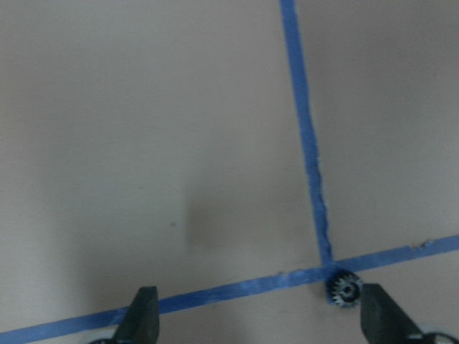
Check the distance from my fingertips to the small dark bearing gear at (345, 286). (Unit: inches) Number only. 3.2
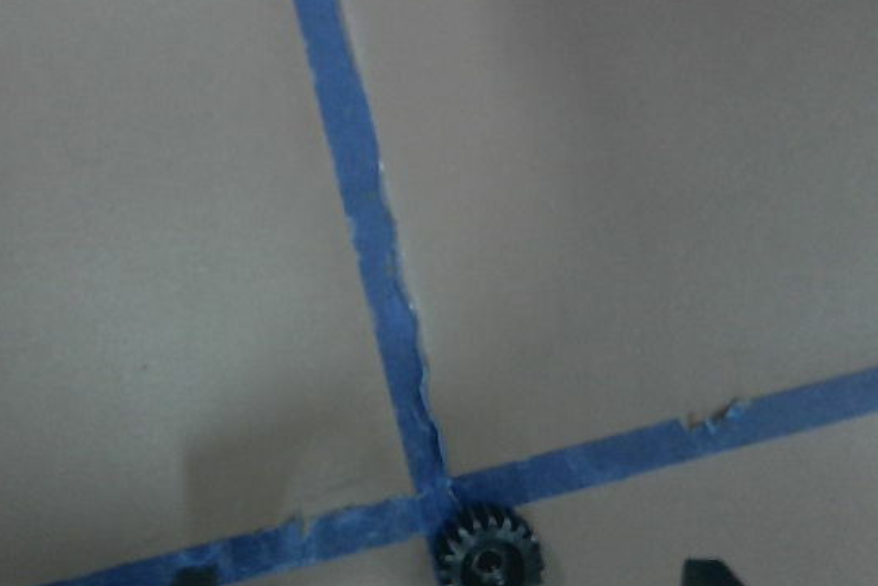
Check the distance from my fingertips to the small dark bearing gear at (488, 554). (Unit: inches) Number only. 0.4
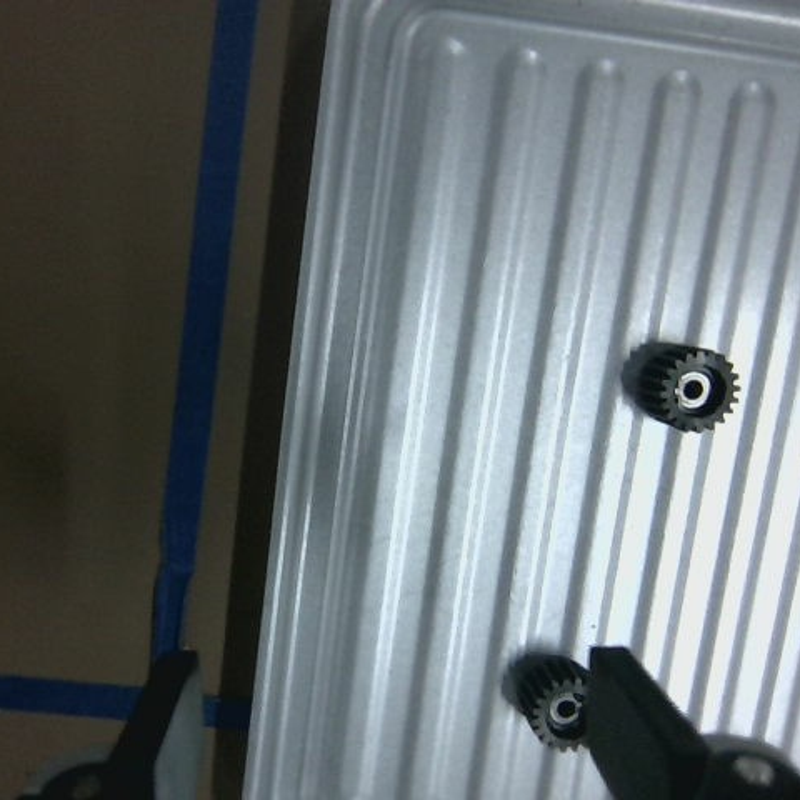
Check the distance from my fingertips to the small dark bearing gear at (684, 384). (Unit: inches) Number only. 4.2
